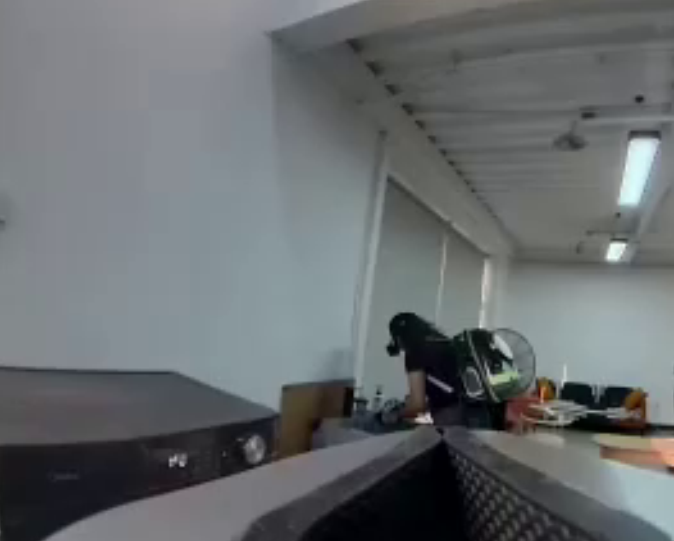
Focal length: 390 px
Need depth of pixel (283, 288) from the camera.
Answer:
The depth is 201.1 centimetres.
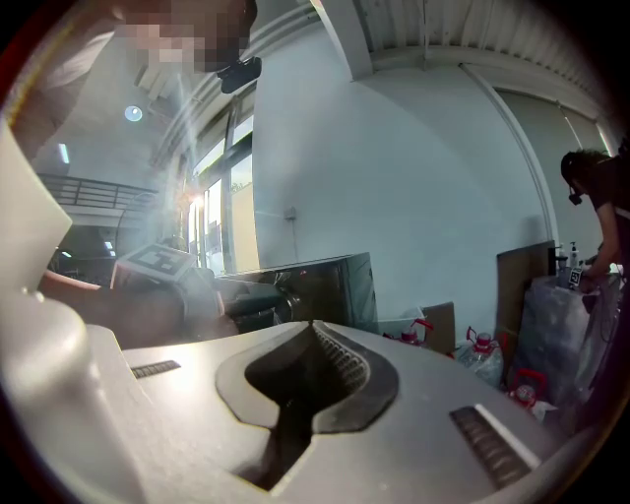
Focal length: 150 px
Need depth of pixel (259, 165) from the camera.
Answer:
The depth is 127.6 centimetres.
